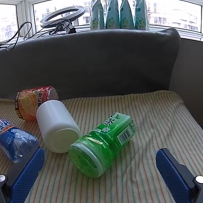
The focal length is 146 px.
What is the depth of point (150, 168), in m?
0.220
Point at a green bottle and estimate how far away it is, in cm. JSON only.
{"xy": [103, 143], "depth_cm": 20.4}
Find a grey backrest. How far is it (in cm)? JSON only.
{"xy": [74, 65], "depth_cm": 43.1}
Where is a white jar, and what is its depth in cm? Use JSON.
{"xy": [57, 129], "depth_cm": 23.3}
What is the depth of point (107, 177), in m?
0.214
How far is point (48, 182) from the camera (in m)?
0.209
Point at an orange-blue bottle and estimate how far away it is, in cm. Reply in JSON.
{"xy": [13, 139], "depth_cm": 21.4}
